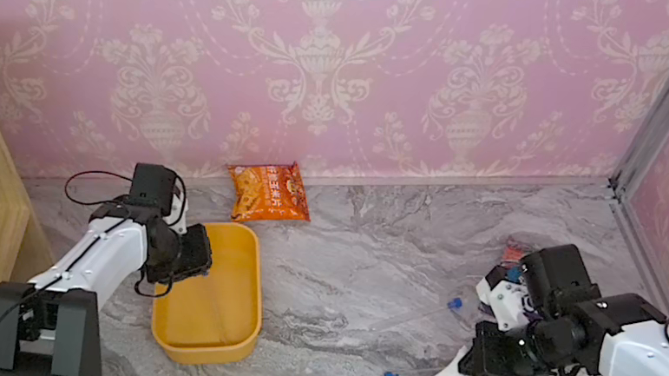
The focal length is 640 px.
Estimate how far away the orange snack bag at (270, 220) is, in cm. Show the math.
Edges: (231, 220), (309, 220)
True span ≈ 14.0 cm
Span in the image = 309 - 231 = 78 px
Depth = focal length × true span / span in the image = 640 × 14.0 / 78 = 114.9 cm
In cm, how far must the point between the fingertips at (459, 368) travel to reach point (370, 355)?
17.2
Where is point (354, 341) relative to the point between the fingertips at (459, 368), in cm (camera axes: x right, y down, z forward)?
-12.3, -1.3, 15.4
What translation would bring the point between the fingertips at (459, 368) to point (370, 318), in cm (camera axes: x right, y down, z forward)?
-9.3, -4.6, 18.4
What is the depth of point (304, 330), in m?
1.029
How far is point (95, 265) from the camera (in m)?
0.642
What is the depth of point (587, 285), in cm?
68.8
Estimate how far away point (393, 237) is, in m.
1.150
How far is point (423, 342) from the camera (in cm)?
101.5
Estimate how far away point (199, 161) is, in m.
1.233
